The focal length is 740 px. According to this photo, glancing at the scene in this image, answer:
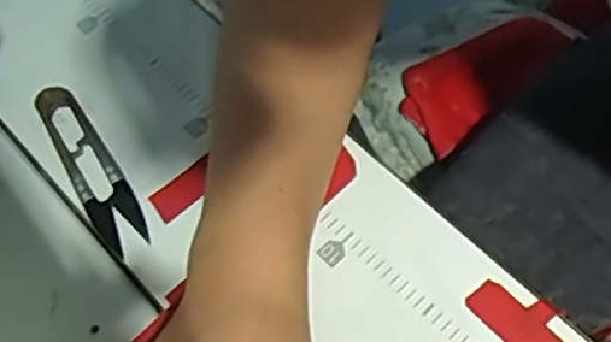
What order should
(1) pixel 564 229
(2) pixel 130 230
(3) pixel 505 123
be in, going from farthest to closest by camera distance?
1. (3) pixel 505 123
2. (1) pixel 564 229
3. (2) pixel 130 230

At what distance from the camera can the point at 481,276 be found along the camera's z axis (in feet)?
1.065

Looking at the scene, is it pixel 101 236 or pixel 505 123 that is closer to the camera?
pixel 101 236

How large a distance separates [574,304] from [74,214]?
1.108 feet

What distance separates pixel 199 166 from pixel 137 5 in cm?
11.7

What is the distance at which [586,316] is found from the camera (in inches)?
20.32

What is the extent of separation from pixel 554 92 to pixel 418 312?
1.019 feet

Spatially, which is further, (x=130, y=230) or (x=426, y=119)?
(x=426, y=119)

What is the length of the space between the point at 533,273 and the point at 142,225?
0.911 ft

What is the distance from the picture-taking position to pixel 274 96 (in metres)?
0.319

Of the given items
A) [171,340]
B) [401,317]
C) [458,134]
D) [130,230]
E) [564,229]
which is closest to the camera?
[171,340]

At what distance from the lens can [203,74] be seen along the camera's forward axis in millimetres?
400

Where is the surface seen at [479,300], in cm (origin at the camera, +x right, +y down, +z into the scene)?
(7.6, 5.6, 32.1)

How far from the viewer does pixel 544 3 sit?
0.688 m

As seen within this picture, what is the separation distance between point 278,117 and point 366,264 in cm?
7.9

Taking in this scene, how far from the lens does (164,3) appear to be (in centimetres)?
42.6

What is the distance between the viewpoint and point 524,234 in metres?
0.498

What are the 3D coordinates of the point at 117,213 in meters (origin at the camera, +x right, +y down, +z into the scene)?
(-0.089, 0.020, 0.362)

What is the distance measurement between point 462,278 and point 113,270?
0.520 ft

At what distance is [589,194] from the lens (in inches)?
19.40

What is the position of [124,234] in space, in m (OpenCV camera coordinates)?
(-0.085, 0.030, 0.357)

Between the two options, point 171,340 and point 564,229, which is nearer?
point 171,340

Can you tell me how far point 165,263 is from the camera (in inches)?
13.72
